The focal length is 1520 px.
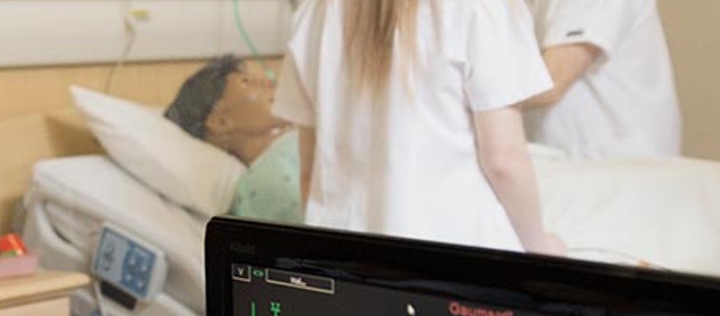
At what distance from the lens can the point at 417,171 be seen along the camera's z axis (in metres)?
2.12

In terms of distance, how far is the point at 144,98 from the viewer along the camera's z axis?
3.39m

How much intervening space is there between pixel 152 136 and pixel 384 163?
3.53 feet

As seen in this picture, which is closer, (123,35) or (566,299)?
(566,299)

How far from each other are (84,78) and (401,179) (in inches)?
58.9

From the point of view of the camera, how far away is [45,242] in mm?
3155

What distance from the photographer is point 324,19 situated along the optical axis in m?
2.26

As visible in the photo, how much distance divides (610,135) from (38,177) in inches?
61.0

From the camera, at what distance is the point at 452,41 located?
2.08 m

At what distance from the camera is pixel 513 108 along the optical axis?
6.76ft

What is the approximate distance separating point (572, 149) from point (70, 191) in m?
1.42

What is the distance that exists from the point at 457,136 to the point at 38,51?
5.13ft

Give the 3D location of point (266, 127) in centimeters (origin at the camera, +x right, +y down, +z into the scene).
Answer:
(-17, -6, 276)

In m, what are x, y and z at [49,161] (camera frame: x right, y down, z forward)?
(-0.67, 0.01, 3.24)

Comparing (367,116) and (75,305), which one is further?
(75,305)

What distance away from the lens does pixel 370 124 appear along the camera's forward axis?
218 centimetres

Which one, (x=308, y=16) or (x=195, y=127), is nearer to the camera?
(x=308, y=16)

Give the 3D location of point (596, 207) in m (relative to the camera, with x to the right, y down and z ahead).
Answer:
(0.30, 0.06, 2.03)

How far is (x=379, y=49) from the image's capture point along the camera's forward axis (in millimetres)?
2161

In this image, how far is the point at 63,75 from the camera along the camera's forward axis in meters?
3.44

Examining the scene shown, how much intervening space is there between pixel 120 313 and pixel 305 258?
2.12m

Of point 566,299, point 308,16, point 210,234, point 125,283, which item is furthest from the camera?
point 125,283

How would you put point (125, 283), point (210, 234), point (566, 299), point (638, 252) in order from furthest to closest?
point (125, 283) → point (638, 252) → point (210, 234) → point (566, 299)
